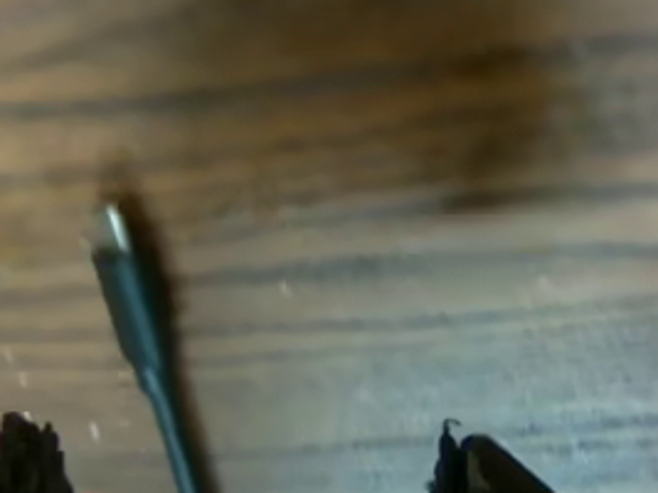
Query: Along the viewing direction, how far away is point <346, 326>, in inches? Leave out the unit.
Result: 5.3
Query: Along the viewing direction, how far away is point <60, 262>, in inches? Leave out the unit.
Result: 5.4
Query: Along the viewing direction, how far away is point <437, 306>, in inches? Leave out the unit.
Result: 5.2
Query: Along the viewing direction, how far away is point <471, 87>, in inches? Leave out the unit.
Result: 4.7
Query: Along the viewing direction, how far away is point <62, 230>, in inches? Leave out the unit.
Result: 5.3
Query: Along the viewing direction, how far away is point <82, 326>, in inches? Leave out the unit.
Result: 5.6
